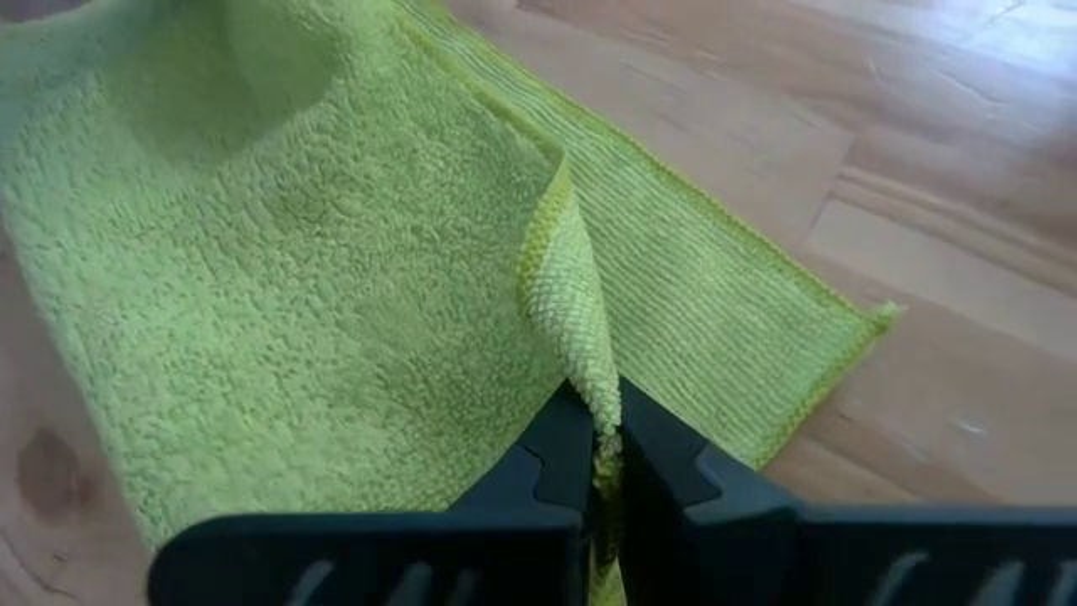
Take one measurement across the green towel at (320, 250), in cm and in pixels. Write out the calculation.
Actual size ≈ 20.1 cm
Opposite edges: (29, 282), (720, 208)
Size in pixels = √((720 - 29)² + (282 - 208)²) = 695 px
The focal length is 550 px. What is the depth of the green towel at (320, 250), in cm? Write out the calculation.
Depth = focal length · actual size / size in pixels = 550 · 20.1 / 695 = 15.9 cm
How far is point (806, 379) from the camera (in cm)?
12.7
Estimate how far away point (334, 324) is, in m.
0.148
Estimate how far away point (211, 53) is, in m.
0.183
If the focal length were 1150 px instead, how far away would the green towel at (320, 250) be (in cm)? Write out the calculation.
Depth = focal length · actual size / size in pixels = 1150 · 20.1 / 695 = 33.3 cm
